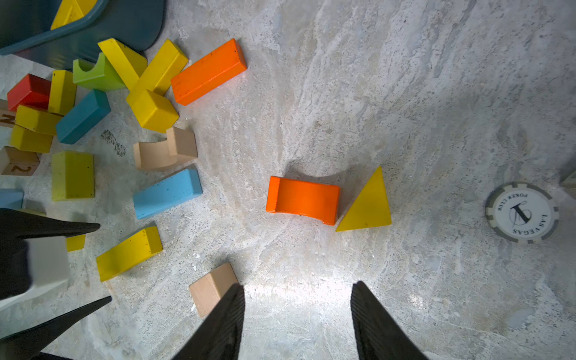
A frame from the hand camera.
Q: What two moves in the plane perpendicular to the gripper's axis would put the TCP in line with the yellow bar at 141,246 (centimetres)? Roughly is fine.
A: 17 cm to the left, 8 cm down
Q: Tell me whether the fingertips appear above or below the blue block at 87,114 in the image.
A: below
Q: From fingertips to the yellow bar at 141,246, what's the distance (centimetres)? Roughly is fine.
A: 22 cm
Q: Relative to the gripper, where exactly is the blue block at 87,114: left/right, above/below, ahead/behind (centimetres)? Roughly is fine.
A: 28 cm to the left, 4 cm up, 22 cm forward
